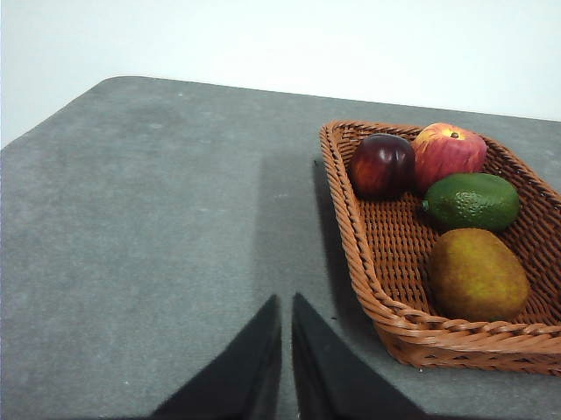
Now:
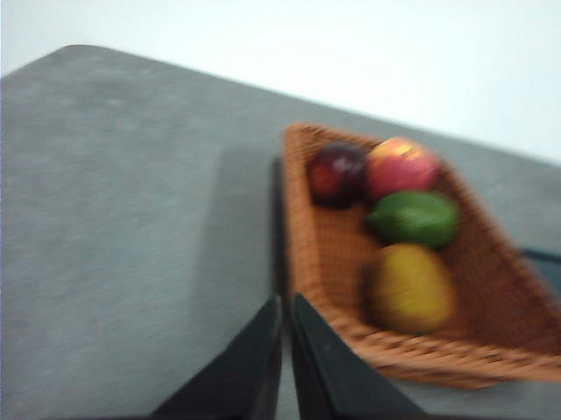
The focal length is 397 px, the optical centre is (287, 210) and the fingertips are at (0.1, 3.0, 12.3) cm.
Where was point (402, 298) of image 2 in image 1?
[470, 284]
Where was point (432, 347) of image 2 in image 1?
[510, 332]
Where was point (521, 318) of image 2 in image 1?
out of view
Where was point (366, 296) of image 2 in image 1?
[432, 285]
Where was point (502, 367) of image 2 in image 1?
out of view
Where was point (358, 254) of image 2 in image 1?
[416, 244]
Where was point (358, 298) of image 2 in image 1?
[422, 289]
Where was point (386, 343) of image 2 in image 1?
[459, 331]
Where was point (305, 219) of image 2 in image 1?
[351, 214]
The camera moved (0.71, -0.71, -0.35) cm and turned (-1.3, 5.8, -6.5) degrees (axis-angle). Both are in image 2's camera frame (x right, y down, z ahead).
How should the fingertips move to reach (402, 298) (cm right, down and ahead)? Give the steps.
In image 1: (470, 284)
Lens distortion: small
Corrected for the turn = (470, 284) rotated by (1.3, -5.8, 6.5) degrees = (414, 289)
Parallax in x = 414 - 402 = 12 px
Pixels from centre = 414 - 287 = 127 px
Depth = (focal length * move right - pixels from centre * move ahead) / parallax = (397 * 0.71 - 127 * (-0.35)) / 12 = (281.87 - (-44.45)) / 12 = 326.32 / 12 = 27.2 cm
Right of the camera = (x - centre x) * depth / focal length = (402 - 287) * 27.2 / 397 = 7.9 cm
Down from the camera = (y - centre y) * depth / focal length = (298 - 210) * 27.2 / 397 = 6.0 cm
From the fingertips = (right, down, depth) - fingertips = (7.9, 6.0, 27.2) - (0.1, 3.0, 12.3) = (7.8, 3.0, 14.9) cm
Between the fingers? no
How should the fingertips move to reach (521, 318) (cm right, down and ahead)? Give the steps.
In image 1: out of view, so can't triangulate
Estimated depth ≈ 29.0 cm
Right of the camera = (x - centre x) * depth / focal length = (521 - 287) * 29.0 / 397 = 17.1 cm
Down from the camera = (y - centre y) * depth / focal length = (318 - 210) * 29.0 / 397 = 7.9 cm
From the fingertips = (right, down, depth) - fingertips = (17.1, 7.9, 29.0) - (0.1, 3.0, 12.3) = (17.0, 4.9, 16.7) cm
Between the fingers? no
